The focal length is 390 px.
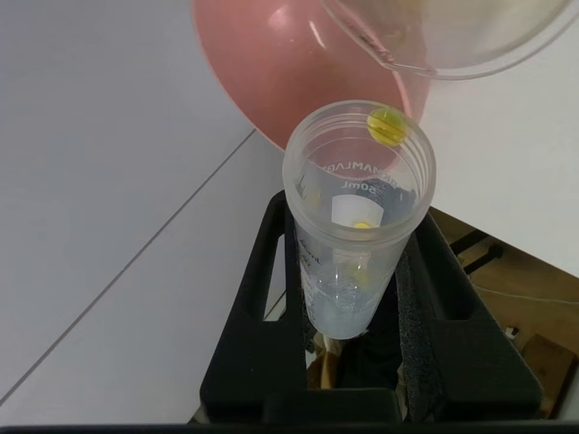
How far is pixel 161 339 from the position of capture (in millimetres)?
482

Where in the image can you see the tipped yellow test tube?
(388, 127)

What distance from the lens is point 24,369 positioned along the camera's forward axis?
1.113 feet

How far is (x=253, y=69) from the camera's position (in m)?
0.273

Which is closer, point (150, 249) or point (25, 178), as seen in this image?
point (25, 178)

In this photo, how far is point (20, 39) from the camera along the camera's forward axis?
227 millimetres

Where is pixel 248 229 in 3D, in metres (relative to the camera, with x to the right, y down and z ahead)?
(-0.055, 0.018, 0.542)

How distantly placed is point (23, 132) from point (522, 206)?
35.2cm

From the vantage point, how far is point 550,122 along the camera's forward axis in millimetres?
222

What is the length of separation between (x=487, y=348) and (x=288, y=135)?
9.38 inches

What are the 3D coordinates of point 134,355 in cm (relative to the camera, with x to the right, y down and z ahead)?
(-17.3, 15.6, 44.8)

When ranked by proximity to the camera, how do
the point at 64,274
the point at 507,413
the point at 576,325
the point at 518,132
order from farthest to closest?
1. the point at 576,325
2. the point at 64,274
3. the point at 518,132
4. the point at 507,413

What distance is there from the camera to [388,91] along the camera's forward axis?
0.833 feet

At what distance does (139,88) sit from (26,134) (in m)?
0.084

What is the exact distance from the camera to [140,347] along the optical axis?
1.482ft

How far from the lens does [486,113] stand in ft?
0.810

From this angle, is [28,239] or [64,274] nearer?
[28,239]

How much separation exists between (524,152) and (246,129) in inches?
10.98
